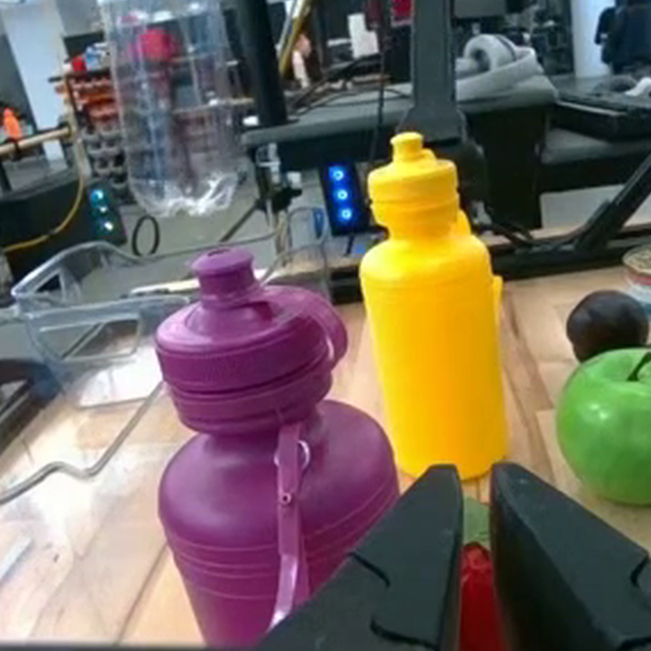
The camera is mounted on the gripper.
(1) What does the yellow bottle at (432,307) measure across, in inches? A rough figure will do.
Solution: around 3 inches
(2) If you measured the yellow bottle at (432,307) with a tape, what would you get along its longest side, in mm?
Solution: around 195 millimetres
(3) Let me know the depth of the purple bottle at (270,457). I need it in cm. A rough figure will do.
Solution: around 20 centimetres
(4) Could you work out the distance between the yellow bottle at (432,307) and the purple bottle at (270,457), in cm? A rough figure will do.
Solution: around 20 centimetres
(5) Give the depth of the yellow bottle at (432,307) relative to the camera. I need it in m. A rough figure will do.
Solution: around 0.39 metres
